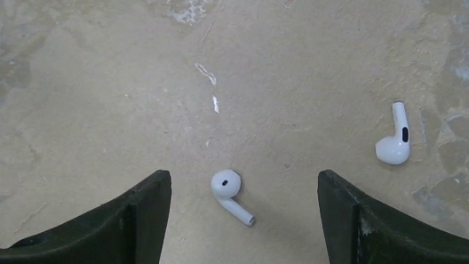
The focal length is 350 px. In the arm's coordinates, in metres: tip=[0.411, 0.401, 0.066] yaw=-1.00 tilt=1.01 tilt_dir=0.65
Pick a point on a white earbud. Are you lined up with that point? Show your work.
White earbud: at (226, 182)
Spot straight below the gripper: (255, 178)
Offset right in the image ≈ -0.016 m
Offset up in the image ≈ -0.002 m
Image right, in the arm's axes = (cos(yaw), sin(yaw)) = (cos(-1.00), sin(-1.00)) = (0.540, -0.841)
Image up, in the arm's axes = (-sin(yaw), cos(yaw)) = (0.841, 0.540)
Move = offset right × image right + offset up × image up = -0.016 × (0.540, -0.841) + (-0.002) × (0.841, 0.540) = (-0.010, 0.012) m
New position = tip + move = (0.411, 0.401) + (-0.010, 0.012) = (0.401, 0.413) m
Length of the move = √((-0.010)² + 0.012²) = 0.016 m
Lined up (within 0.02 m)? 0.016 < 0.02, so yes
